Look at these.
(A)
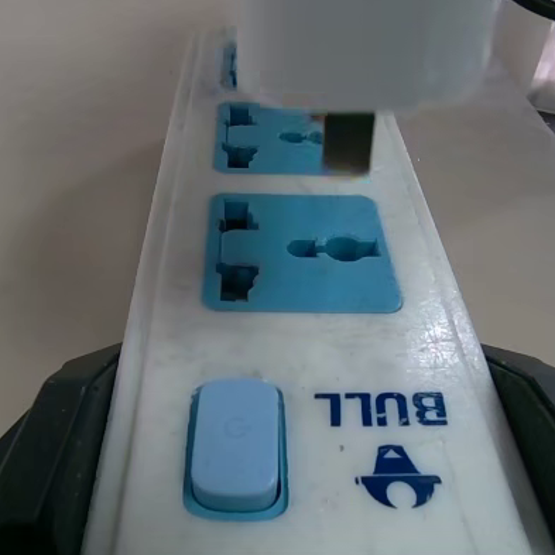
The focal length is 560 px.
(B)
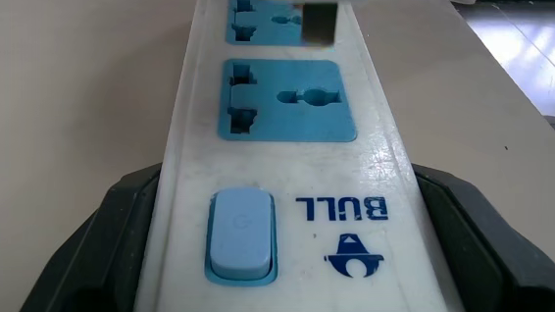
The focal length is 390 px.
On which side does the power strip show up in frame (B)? right
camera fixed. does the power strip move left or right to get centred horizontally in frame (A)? left
